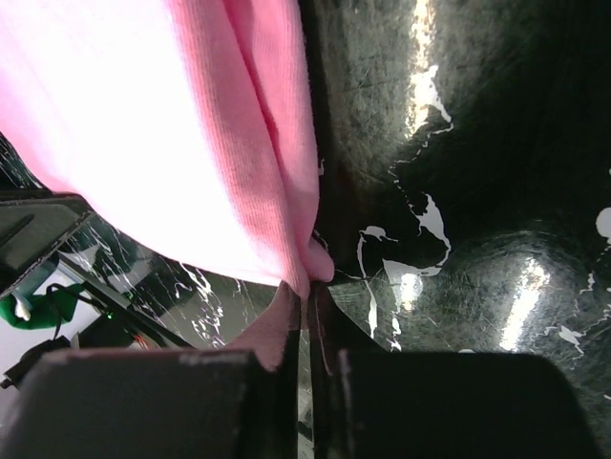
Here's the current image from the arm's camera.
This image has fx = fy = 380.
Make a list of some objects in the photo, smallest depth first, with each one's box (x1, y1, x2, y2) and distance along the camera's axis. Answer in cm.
- black plastic part: [0, 189, 92, 297]; 22.9 cm
- green object: [0, 284, 84, 330]; 54.5 cm

